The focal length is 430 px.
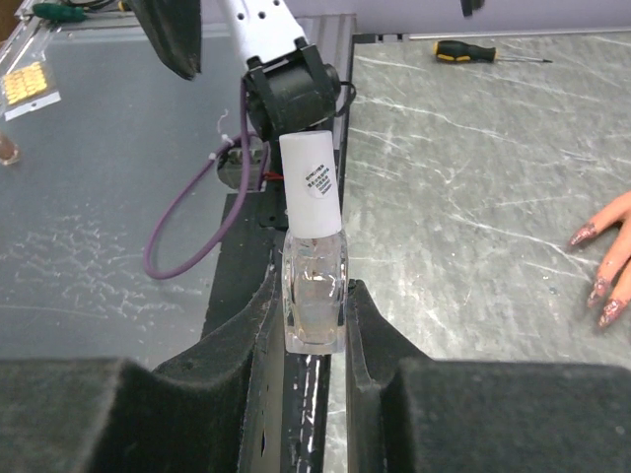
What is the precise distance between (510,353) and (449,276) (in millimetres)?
90

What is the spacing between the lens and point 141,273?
0.466 metres

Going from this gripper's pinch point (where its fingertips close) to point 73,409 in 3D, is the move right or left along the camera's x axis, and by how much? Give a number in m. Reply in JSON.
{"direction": "left", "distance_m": 0.019}

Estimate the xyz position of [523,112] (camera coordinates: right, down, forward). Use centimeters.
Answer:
(25.9, -15.4, 51.8)

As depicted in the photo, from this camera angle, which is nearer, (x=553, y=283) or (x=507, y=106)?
(x=553, y=283)

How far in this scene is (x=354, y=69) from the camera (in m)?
0.601

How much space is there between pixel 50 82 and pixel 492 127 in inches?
25.61

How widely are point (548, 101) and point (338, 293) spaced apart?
52.3 cm

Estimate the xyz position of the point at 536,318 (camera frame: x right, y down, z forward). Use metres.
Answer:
(0.206, 0.076, 0.386)

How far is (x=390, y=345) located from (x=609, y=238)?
0.438 m

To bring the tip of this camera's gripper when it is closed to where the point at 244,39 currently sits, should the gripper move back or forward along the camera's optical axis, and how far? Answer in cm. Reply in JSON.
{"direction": "forward", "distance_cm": 22.4}

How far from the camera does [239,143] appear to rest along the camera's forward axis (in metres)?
0.546

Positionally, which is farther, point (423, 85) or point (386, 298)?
point (423, 85)

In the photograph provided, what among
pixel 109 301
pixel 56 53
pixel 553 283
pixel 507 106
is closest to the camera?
pixel 553 283

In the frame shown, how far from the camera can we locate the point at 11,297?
0.473 meters

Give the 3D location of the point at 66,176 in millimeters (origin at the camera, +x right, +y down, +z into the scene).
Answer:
(-316, -76, 556)

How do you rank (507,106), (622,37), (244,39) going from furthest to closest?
(622,37) > (507,106) > (244,39)

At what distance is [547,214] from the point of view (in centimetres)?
44.1

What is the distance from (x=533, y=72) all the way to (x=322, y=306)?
0.577 metres

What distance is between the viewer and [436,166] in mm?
493

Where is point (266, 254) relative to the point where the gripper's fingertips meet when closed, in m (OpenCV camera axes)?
(-0.052, 0.001, 0.306)

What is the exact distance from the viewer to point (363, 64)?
1.988ft

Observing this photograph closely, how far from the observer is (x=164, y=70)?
2.124ft

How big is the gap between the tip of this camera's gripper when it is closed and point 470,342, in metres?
0.284

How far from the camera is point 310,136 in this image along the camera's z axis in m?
0.121

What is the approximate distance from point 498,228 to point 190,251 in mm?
330

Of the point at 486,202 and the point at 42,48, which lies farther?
the point at 42,48
